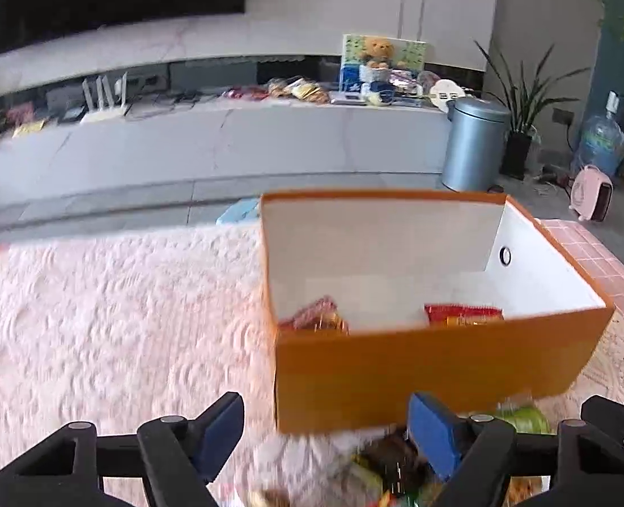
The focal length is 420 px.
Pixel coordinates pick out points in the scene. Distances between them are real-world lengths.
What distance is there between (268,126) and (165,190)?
1.586 feet

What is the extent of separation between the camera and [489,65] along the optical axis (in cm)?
183.5

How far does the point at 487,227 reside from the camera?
0.480 metres

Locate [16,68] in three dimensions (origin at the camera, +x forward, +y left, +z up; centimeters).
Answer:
(144.9, 134.5, 89.0)

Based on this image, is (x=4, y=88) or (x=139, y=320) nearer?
(x=139, y=320)

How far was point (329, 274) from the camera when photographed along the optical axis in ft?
1.605

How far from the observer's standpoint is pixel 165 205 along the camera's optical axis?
153.6 centimetres

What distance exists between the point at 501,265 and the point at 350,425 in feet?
0.946

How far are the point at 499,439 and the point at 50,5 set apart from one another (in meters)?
1.965

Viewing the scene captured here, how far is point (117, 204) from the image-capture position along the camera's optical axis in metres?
1.536

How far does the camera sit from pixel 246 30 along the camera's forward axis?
161.8cm

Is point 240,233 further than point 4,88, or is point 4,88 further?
point 4,88

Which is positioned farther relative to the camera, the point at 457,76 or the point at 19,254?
the point at 457,76

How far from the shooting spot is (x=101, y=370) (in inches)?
14.23

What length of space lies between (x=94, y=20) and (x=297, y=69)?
0.931m

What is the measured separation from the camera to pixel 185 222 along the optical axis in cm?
143.4

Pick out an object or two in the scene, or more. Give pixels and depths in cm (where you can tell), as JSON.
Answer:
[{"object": "red chip bag", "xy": [463, 314]}, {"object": "brown-and-red packet", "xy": [315, 316], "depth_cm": 42.2}]

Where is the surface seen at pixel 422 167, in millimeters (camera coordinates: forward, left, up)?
(1829, -489, 390)
